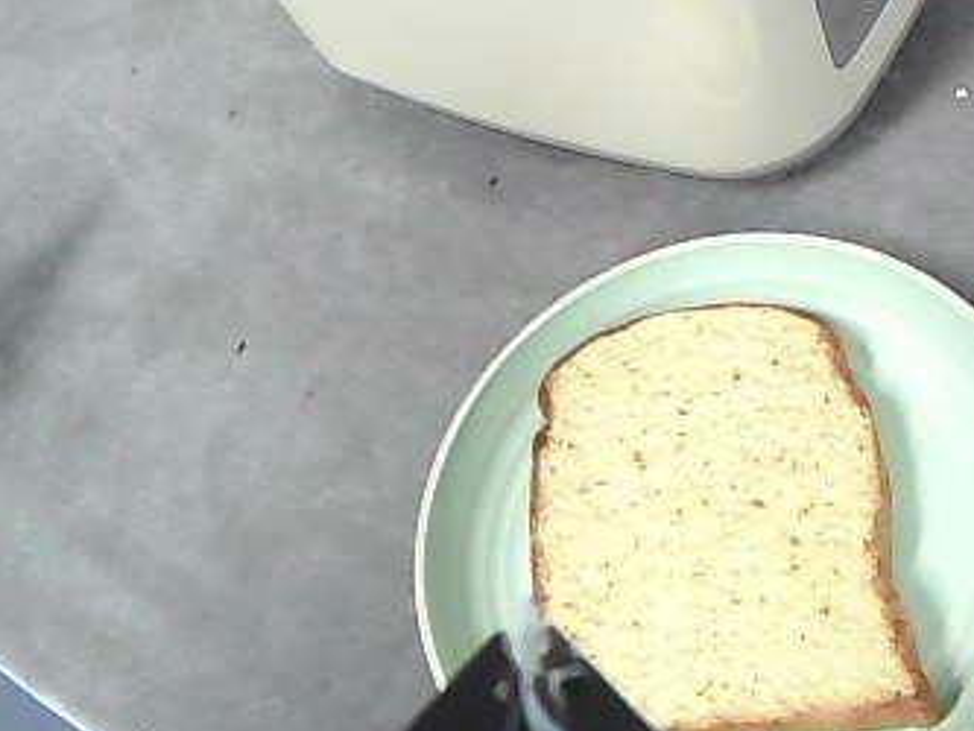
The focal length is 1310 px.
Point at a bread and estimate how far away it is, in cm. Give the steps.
Location: (712, 489)
Opposite edges: (535, 577), (888, 497)
Span in the image = √((888 − 535)² + (577 − 497)²) = 362 px
Real span ≈ 11.1 cm
Depth = focal length × real span / span in the image = 1310 × 11.1 / 362 = 40.2 cm
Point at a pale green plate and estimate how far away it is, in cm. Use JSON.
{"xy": [969, 445], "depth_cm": 40.0}
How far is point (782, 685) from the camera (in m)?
0.374
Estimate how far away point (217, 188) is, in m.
0.582
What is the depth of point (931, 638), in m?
0.384
